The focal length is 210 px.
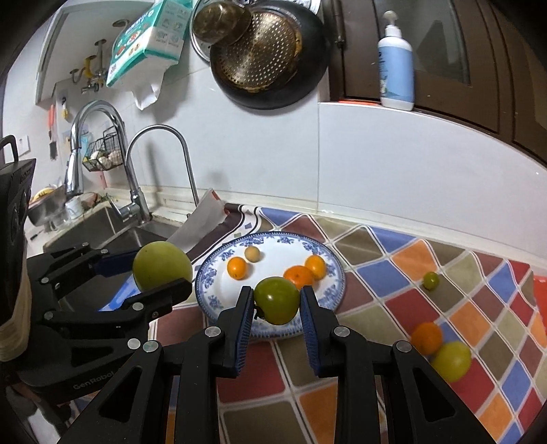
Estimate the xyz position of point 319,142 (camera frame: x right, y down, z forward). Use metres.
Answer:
(0.073, -0.157, 0.328)

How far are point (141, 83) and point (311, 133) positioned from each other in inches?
16.51

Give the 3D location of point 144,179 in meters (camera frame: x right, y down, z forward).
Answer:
(-0.453, -0.192, 0.604)

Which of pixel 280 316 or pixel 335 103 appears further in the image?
pixel 335 103

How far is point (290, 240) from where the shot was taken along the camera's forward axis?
375mm

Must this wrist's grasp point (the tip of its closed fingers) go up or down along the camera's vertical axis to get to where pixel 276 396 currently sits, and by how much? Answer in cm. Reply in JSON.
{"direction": "down", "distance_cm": 12.3}

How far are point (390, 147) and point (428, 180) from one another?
0.281ft

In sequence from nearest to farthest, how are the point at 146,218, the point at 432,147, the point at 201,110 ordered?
1. the point at 432,147
2. the point at 201,110
3. the point at 146,218

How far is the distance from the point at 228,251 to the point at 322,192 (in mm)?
199

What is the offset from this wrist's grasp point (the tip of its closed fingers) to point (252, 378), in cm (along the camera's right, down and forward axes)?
(-2.6, 11.3, 5.2)

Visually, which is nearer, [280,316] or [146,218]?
[280,316]

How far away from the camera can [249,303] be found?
0.334 ft

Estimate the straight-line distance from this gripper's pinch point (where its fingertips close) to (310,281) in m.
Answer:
0.144

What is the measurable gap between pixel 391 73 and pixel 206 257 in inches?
17.51

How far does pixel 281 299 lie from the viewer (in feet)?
0.356

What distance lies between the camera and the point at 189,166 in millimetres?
357

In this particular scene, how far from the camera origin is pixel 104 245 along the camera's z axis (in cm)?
45.4

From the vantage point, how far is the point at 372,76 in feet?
0.895

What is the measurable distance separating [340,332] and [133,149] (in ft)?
2.564

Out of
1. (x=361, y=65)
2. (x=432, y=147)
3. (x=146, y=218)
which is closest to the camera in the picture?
(x=432, y=147)

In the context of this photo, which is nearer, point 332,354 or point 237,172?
point 332,354

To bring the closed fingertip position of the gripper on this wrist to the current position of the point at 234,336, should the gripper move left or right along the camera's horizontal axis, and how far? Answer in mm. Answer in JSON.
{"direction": "left", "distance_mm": 18}

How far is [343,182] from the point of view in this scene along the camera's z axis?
34.8 centimetres

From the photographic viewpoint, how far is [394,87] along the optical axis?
0.754ft

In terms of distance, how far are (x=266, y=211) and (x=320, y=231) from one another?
113mm

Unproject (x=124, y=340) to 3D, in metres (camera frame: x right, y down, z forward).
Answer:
(-0.072, 0.050, 0.071)

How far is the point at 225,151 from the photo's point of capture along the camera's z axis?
417mm
